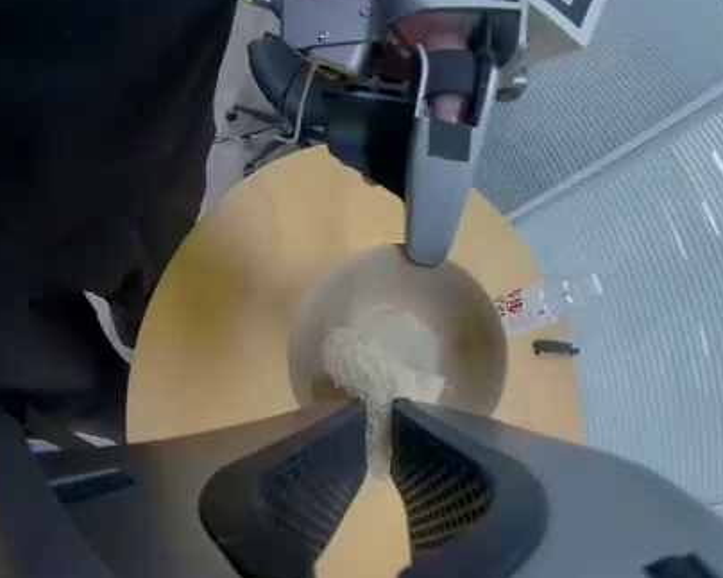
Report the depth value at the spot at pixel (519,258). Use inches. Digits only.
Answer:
27.2
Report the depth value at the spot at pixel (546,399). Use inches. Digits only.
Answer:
20.8
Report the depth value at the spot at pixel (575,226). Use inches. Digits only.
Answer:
28.5
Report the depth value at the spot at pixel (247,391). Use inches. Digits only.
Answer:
10.2
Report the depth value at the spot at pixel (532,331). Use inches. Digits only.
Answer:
23.0
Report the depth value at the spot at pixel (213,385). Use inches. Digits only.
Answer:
9.7
